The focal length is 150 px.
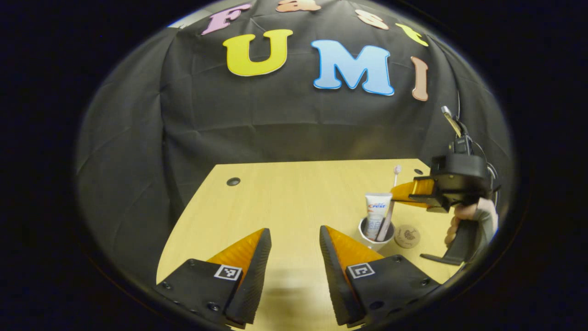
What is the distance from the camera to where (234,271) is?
6.2 cm

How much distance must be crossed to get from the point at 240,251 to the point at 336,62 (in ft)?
2.425

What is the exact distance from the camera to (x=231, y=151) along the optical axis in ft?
2.308

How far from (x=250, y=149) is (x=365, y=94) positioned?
2.098 feet

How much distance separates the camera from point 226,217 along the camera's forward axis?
16.04 inches

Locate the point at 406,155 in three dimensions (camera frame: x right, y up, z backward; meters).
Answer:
(0.714, 0.081, -0.716)

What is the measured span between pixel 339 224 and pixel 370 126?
1.788 feet

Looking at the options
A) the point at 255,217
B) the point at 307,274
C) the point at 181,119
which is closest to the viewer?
the point at 307,274

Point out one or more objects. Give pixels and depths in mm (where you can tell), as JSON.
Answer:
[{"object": "white toothpaste tube", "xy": [378, 208], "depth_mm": 225}, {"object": "wooden desktop", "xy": [285, 202], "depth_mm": 469}, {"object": "round cork coaster", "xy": [407, 236]}, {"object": "white cup", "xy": [368, 238], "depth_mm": 237}]

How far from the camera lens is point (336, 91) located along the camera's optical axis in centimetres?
54.5

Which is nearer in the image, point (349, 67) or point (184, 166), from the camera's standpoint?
point (349, 67)

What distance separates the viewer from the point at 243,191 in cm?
52.4

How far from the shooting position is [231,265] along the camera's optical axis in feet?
0.237

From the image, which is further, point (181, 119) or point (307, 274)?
point (181, 119)

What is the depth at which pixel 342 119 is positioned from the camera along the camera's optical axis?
61.6cm

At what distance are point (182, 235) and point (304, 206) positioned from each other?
426 mm

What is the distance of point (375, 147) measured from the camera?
693 millimetres

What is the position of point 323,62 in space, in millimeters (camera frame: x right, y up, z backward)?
(127, 511, -466)
